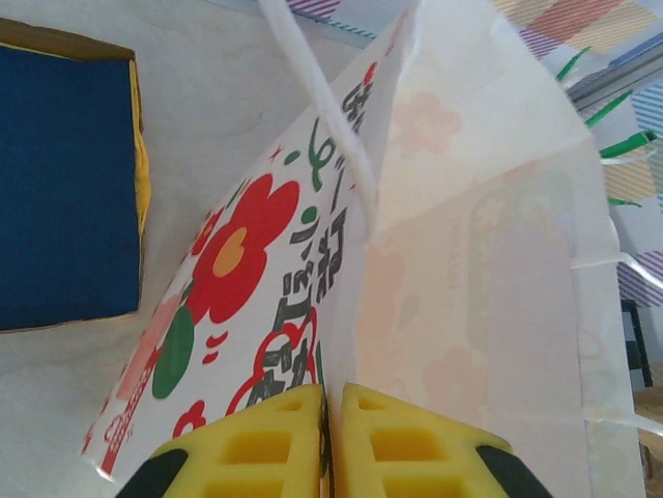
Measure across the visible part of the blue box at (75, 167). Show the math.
Real span ≈ 20.8 cm
Edges: (75, 34), (75, 321)
Span in the image = 321 − 34 = 287 px
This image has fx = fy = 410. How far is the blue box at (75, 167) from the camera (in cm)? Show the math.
Depth = focal length × real span ÷ span in the image = 410 × 20.8 ÷ 287 = 29.7 cm
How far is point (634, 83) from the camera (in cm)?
66.9
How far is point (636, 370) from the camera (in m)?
0.574
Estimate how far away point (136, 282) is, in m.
0.287
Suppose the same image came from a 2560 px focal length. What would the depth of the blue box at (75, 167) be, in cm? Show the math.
Depth = focal length × real span ÷ span in the image = 2560 × 20.8 ÷ 287 = 185.5 cm
